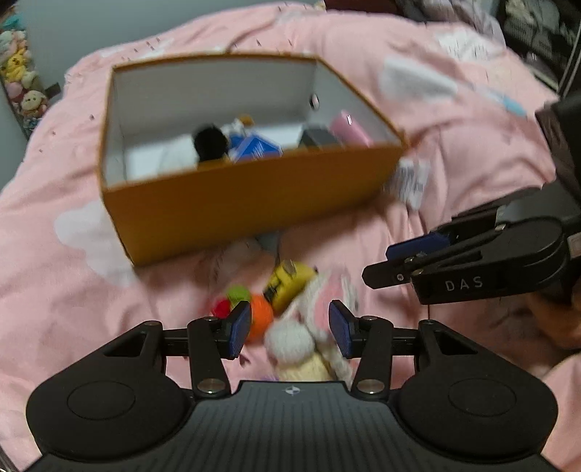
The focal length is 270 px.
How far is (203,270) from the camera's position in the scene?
253mm

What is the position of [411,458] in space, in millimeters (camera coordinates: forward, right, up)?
(36, 23, -42)

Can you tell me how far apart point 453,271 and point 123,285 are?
0.237m

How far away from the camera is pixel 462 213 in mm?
183

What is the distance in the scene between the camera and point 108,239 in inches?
8.53

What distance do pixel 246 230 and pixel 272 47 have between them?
1.716 feet

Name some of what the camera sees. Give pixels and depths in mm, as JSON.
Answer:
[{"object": "bedspread", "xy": [73, 291], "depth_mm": 155}, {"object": "box", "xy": [232, 214], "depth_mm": 234}]

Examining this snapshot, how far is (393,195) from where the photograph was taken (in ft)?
1.041

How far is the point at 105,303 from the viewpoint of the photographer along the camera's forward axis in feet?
0.571

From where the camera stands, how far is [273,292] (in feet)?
0.790

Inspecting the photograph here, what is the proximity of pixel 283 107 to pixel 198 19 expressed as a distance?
0.600m

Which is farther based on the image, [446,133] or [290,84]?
[290,84]

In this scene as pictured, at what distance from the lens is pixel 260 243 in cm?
29.1

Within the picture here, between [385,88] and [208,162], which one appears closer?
[208,162]

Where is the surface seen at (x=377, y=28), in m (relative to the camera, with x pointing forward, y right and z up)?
(0.374, 0.161, 0.405)

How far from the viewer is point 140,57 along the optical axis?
1.856 feet

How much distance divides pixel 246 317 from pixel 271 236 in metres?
0.173

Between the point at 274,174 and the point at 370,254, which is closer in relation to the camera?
the point at 274,174
